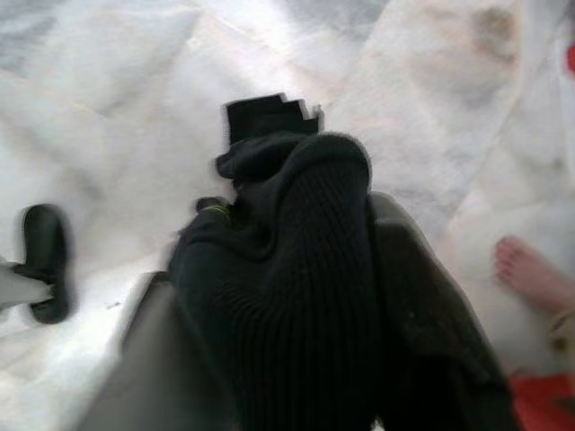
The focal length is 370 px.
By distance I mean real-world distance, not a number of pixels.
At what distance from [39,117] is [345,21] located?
52.0 centimetres

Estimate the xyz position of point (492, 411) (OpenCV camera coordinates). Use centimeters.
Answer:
(3.4, 3.4, 6.1)

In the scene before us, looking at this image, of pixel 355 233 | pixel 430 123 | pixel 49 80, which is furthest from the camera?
pixel 430 123

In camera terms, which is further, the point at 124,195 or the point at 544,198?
the point at 544,198

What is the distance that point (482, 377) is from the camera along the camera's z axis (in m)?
0.065

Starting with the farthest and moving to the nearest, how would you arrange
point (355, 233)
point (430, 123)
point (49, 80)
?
point (430, 123)
point (49, 80)
point (355, 233)

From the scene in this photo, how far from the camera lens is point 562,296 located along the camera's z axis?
75.2 centimetres

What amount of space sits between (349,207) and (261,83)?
23.25 inches

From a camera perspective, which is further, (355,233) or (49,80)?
(49,80)

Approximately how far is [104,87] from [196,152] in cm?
17.2

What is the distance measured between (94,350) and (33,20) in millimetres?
526

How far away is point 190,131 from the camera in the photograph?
595 mm

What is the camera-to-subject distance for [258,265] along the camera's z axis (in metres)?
0.064

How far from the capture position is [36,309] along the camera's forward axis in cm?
57.2

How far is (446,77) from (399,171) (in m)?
0.195

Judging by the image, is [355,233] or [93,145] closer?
[355,233]

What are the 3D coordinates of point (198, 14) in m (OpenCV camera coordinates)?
(-0.146, -0.317, 0.590)

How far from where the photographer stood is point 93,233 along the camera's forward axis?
59.2cm

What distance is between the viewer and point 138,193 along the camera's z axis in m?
0.597

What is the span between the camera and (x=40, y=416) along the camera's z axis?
0.587 meters

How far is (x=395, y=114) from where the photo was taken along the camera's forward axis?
65.4cm

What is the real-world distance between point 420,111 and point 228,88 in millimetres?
346

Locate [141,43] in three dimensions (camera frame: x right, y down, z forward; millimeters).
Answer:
(-233, -265, 579)
